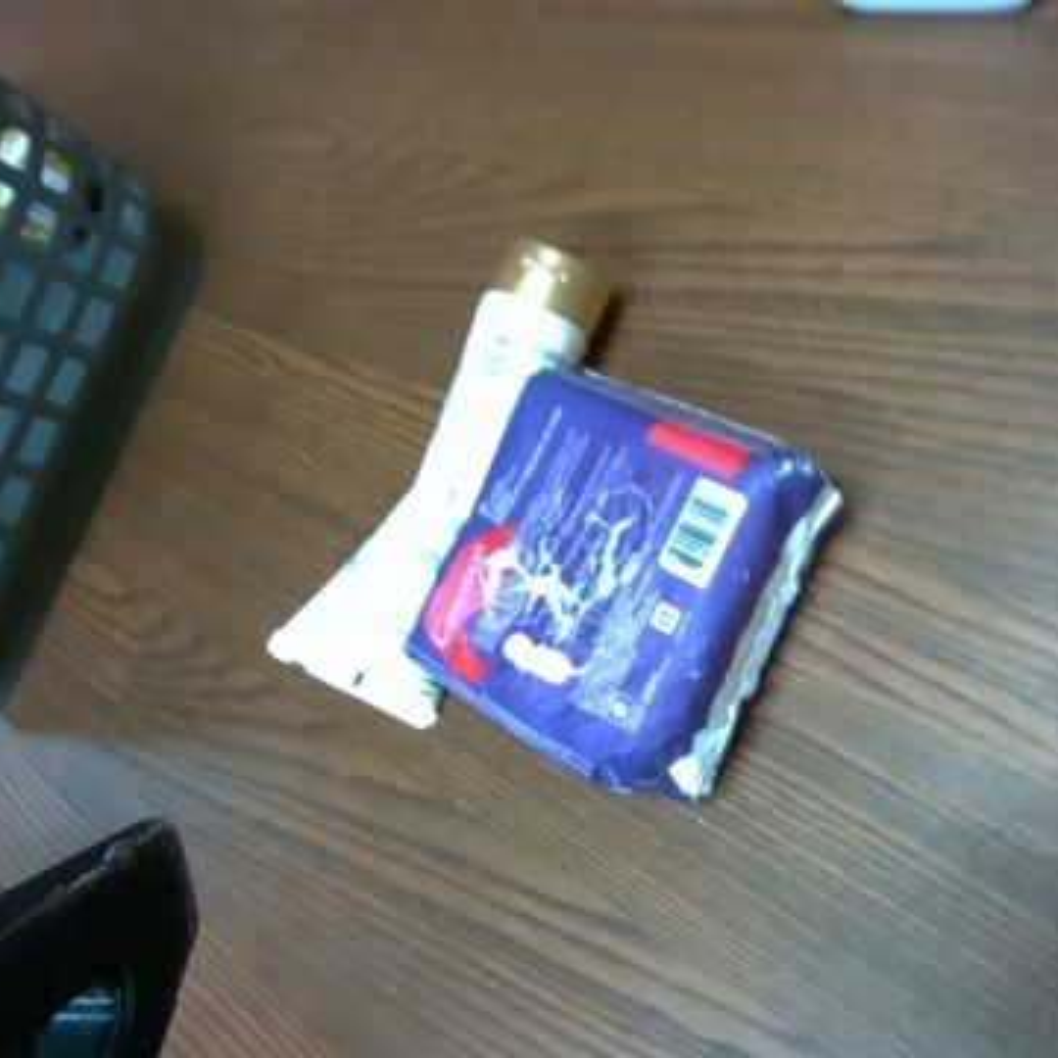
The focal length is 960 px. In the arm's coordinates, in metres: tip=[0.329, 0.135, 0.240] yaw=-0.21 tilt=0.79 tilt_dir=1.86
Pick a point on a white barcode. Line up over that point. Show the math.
White barcode: at (718, 504)
Spot straight below the gripper: (981, 799)
Offset right in the image ≈ -0.068 m
Offset up in the image ≈ 0.094 m
Image right, in the arm's axes = (cos(yaw), sin(yaw)) = (cos(-0.21), sin(-0.21)) = (0.978, -0.208)
Image up, in the arm's axes = (-sin(yaw), cos(yaw)) = (0.208, 0.978)
Move = offset right × image right + offset up × image up = -0.068 × (0.978, -0.208) + 0.094 × (0.208, 0.978) = (-0.047, 0.106) m
Target = tip + move = (0.329, 0.135) + (-0.047, 0.106) = (0.282, 0.241) m
Length of the move = √((-0.047)² + 0.106²) = 0.116 m
Lined up before the move (within 0.02 m)? 0.116 ≥ 0.02, so no
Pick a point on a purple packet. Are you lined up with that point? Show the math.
Purple packet: at (612, 598)
Spot straight below the gripper: (981, 799)
Offset right in the image ≈ -0.107 m
Offset up in the image ≈ 0.066 m
Image right, in the arm's axes = (cos(yaw), sin(yaw)) = (cos(-0.21), sin(-0.21)) = (0.978, -0.208)
Image up, in the arm's axes = (-sin(yaw), cos(yaw)) = (0.208, 0.978)
Move = offset right × image right + offset up × image up = -0.107 × (0.978, -0.208) + 0.066 × (0.208, 0.978) = (-0.091, 0.087) m
Target = tip + move = (0.329, 0.135) + (-0.091, 0.087) = (0.238, 0.222) m
Length of the move = √((-0.091)² + 0.087²) = 0.126 m
Lined up (within 0.02 m)? 0.126 ≥ 0.02, so no
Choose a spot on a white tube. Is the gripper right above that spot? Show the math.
White tube: at (339, 642)
Spot straight below the gripper: (981, 799)
Offset right in the image ≈ -0.251 m
Offset up in the image ≈ 0.061 m
Image right, in the arm's axes = (cos(yaw), sin(yaw)) = (cos(-0.21), sin(-0.21)) = (0.978, -0.208)
Image up, in the arm's axes = (-sin(yaw), cos(yaw)) = (0.208, 0.978)
Move = offset right × image right + offset up × image up = -0.251 × (0.978, -0.208) + 0.061 × (0.208, 0.978) = (-0.233, 0.112) m
Target = tip + move = (0.329, 0.135) + (-0.233, 0.112) = (0.096, 0.247) m
Length of the move = √((-0.233)² + 0.112²) = 0.259 m
Lined up (within 0.02 m)? 0.259 ≥ 0.02, so no
